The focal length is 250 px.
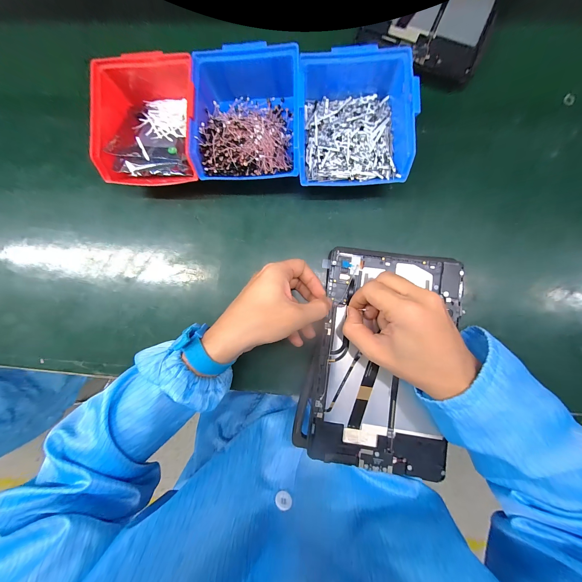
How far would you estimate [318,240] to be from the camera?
328 mm

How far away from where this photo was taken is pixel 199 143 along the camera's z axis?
0.29 m

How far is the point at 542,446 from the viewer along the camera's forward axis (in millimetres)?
220

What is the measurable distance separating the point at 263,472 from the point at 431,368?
0.24m

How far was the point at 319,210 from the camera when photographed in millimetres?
330

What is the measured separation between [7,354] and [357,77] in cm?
59.1

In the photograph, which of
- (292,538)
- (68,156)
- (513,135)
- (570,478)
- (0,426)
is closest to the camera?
(570,478)

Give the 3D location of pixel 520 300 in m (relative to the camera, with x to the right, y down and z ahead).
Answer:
(0.278, 0.011, 0.300)

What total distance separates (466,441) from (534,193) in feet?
0.98

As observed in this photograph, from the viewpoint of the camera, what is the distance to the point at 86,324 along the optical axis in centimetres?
33.4

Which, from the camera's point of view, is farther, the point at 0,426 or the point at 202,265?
the point at 0,426

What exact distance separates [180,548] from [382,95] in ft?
1.70

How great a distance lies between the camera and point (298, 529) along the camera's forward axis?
27.4 centimetres

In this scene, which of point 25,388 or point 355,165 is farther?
point 25,388

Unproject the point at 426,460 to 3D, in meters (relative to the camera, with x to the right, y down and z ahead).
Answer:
(0.149, 0.186, 0.272)

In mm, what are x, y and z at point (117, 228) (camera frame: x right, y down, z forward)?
(-241, -86, 344)

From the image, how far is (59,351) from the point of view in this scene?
0.33m

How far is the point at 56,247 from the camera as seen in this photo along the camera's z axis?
1.134ft

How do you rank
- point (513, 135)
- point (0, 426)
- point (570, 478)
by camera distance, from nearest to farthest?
point (570, 478)
point (513, 135)
point (0, 426)

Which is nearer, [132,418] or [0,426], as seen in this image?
[132,418]

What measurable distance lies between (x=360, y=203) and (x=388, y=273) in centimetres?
11.9

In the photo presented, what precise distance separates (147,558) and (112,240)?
342 mm

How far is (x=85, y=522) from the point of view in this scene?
0.20m
